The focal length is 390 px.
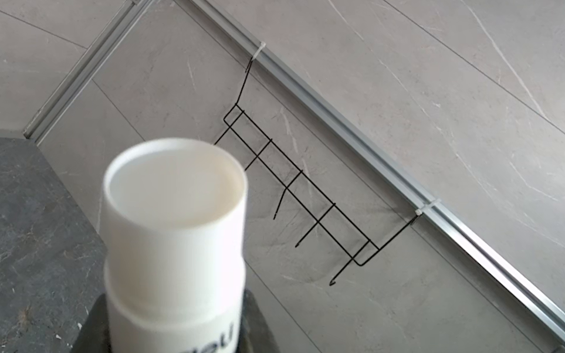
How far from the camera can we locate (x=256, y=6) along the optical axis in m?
0.778

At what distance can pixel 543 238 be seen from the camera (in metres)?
0.746

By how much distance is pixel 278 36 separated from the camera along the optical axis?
0.776 m

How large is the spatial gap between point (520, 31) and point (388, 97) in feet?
0.714

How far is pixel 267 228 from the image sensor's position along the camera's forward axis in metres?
0.788

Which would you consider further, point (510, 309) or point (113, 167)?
point (510, 309)

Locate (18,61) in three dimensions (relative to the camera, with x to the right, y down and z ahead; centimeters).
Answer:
(-49.8, -19.6, 63.0)

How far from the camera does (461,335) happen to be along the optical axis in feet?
2.495

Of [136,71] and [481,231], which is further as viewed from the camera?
[136,71]

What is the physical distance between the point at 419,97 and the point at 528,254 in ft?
0.866

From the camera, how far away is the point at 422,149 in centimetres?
75.9

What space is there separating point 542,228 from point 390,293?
0.781 feet

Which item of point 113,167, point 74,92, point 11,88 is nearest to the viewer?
point 113,167

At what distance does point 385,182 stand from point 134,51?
557 mm

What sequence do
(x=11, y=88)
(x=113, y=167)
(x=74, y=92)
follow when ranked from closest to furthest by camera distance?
(x=113, y=167)
(x=11, y=88)
(x=74, y=92)

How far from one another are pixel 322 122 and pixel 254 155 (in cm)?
14.0

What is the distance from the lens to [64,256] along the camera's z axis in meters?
0.638

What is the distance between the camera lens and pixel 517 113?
0.742m

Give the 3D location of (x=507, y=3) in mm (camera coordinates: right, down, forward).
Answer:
(359, -276, 737)

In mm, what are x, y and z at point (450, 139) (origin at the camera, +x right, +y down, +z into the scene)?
(263, -67, 755)

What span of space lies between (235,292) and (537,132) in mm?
781

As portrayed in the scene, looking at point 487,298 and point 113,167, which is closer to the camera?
point 113,167

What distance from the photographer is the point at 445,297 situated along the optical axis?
29.95 inches
